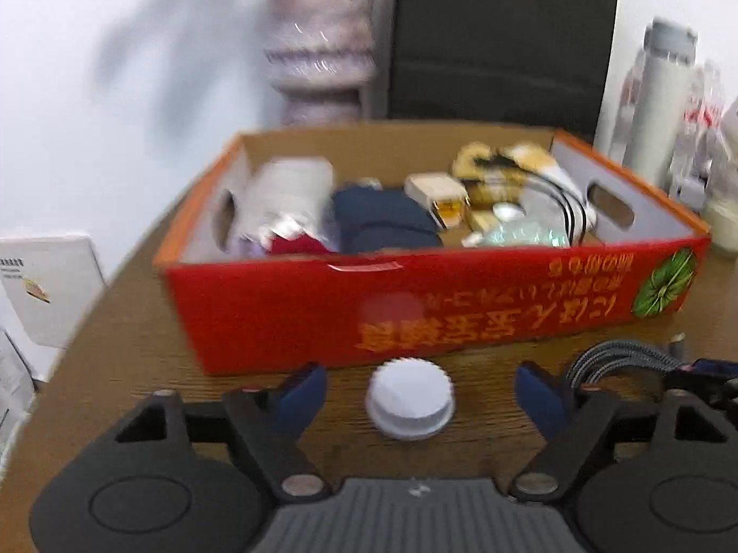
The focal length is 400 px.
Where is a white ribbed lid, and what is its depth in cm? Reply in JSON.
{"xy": [410, 393], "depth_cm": 17.3}
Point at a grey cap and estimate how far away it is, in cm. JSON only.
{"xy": [663, 38], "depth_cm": 34.5}
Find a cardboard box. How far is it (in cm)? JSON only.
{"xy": [270, 313], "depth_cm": 16.7}
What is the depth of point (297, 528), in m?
0.047
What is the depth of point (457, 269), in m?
0.176
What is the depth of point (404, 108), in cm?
41.8
